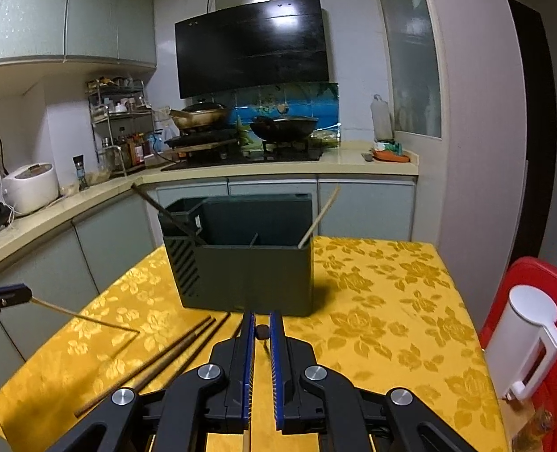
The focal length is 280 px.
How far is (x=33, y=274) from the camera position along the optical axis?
599mm

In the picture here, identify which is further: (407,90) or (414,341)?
(407,90)

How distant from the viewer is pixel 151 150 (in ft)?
4.910

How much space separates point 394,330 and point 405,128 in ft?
3.547

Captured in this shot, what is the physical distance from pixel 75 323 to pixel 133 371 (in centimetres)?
19.4

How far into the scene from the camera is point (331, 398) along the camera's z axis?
6.1 cm

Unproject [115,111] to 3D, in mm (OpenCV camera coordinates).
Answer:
(-878, -661, 1228)

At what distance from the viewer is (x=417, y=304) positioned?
1.239ft

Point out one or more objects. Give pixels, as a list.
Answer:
- light chopstick [69,312]

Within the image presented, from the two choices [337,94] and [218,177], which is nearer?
[218,177]

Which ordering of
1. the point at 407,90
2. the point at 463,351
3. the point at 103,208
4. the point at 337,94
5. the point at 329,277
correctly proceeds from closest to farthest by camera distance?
1. the point at 463,351
2. the point at 329,277
3. the point at 103,208
4. the point at 407,90
5. the point at 337,94

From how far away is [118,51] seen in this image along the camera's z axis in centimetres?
111.3

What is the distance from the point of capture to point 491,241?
69.5cm

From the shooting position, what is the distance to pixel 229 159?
1232mm

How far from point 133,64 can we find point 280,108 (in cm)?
94.3

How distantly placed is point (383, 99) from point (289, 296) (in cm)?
138.4

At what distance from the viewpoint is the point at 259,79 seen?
1.310 m

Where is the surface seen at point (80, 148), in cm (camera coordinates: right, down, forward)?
(-104.2, -44.9, 114.7)
